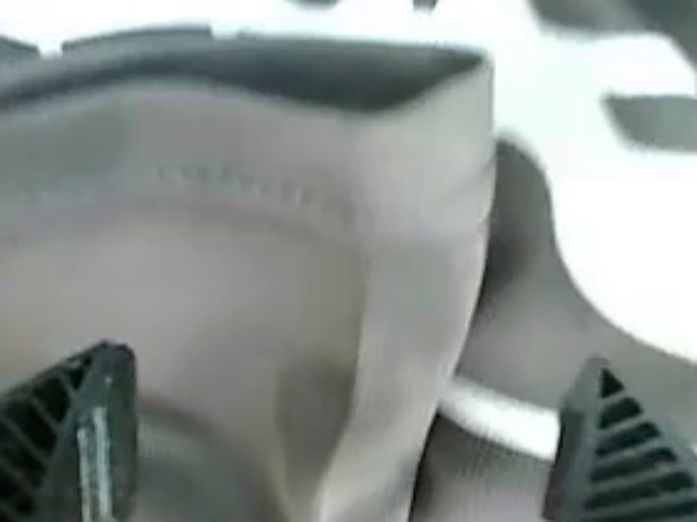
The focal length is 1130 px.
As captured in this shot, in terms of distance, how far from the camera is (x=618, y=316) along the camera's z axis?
143 millimetres

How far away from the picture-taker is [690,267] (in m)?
0.141

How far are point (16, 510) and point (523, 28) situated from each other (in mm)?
80

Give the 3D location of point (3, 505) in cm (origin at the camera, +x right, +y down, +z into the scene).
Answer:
(-3.1, 2.2, 10.0)

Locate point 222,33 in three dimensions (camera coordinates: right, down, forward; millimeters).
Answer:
(-15, -27, 131)

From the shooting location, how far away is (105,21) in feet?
0.418

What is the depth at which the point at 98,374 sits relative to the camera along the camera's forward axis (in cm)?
12.1

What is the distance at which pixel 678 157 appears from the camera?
138 mm

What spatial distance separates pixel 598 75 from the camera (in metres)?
0.137

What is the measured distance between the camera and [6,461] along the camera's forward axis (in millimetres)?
107

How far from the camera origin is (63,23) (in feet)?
0.411

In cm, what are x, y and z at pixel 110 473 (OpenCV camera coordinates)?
(-2.6, 2.3, 12.2)

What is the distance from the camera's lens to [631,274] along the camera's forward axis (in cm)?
14.2
